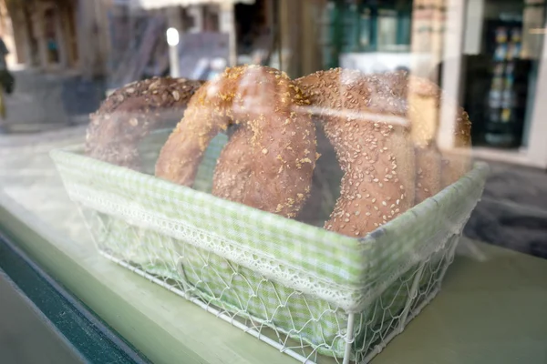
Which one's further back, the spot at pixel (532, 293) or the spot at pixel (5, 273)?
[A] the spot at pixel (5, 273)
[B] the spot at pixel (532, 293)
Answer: [A] the spot at pixel (5, 273)
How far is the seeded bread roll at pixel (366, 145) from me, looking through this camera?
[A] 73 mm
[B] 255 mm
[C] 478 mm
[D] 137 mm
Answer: [C] 478 mm
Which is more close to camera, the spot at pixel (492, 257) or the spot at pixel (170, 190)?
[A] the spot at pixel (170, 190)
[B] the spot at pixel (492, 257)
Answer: [A] the spot at pixel (170, 190)
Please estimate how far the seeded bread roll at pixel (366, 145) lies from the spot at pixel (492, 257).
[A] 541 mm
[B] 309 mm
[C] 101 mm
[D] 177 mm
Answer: [D] 177 mm
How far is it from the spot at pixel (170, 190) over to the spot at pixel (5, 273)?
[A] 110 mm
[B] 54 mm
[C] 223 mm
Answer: [C] 223 mm
